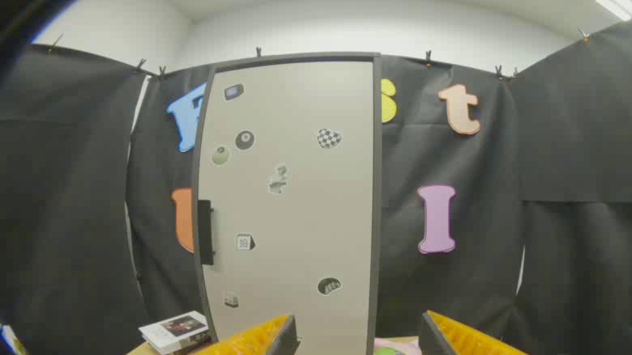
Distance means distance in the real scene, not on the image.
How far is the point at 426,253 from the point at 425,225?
0.14m

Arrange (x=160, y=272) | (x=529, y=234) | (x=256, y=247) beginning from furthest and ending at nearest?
(x=160, y=272)
(x=529, y=234)
(x=256, y=247)

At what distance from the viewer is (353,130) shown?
50.3cm

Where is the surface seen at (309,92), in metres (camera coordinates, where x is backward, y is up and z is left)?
(-0.527, 0.204, 0.017)

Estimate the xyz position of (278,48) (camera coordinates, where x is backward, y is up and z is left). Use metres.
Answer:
(-1.207, 0.767, 0.213)

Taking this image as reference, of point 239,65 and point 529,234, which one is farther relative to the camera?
point 529,234

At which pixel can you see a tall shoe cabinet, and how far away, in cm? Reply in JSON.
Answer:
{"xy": [295, 213], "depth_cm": 50.1}

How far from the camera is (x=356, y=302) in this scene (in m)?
0.47

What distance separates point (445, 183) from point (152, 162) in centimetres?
130.8

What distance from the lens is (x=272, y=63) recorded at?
554 millimetres

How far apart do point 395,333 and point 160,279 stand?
1.12m

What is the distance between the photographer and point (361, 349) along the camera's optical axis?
45.3cm

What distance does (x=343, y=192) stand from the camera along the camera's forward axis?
1.614 ft

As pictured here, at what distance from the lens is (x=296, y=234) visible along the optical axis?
0.50m

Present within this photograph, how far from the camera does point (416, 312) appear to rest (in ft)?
3.07

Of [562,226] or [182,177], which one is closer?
[562,226]

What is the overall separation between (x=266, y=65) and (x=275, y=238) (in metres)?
0.44

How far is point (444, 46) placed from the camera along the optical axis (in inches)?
43.53

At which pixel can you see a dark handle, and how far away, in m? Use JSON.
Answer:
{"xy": [204, 232], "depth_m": 0.520}
